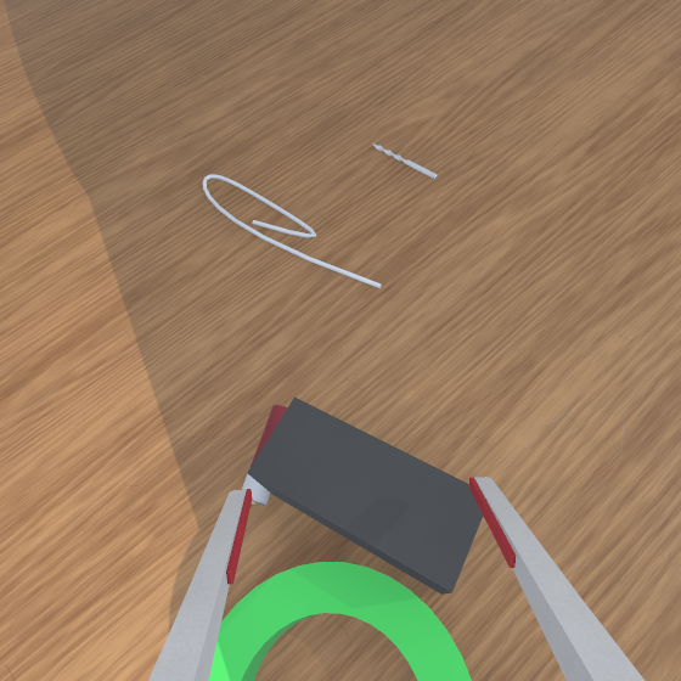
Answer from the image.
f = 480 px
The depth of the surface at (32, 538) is 0.250 metres.
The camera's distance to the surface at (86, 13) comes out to 0.514 metres.
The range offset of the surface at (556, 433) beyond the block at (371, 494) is 0.053 metres.
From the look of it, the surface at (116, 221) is 0.356 metres from the camera.
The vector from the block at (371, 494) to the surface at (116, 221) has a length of 0.286 metres.
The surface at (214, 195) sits 0.358 metres from the camera.
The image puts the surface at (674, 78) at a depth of 0.365 metres.
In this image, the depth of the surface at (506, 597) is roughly 0.214 metres.
